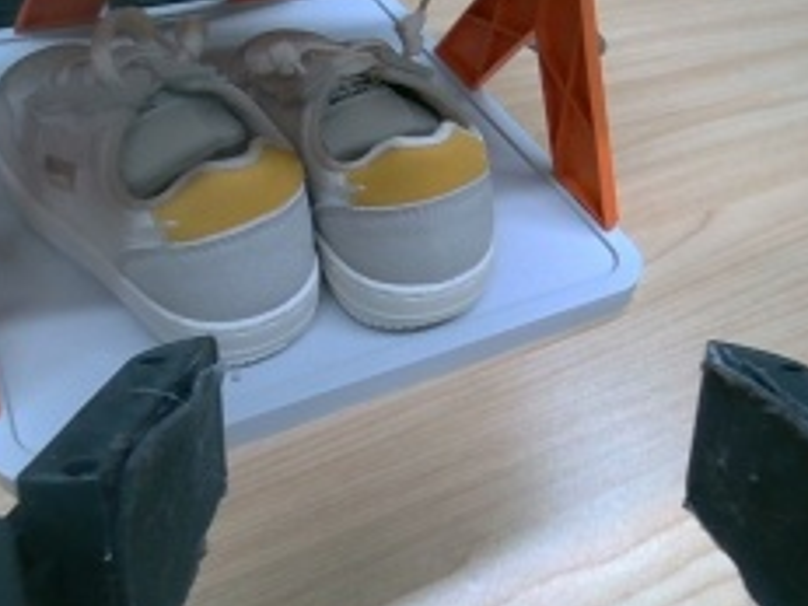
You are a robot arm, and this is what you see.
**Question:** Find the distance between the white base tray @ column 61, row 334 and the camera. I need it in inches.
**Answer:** 9.9 inches

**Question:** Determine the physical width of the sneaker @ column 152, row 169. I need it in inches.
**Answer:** 3.2 inches

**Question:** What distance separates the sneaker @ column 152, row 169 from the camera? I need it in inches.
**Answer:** 8.7 inches

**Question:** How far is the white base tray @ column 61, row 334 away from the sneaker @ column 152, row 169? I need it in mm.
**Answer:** 70 millimeters

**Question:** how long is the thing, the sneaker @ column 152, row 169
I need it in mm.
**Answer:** 128 millimeters

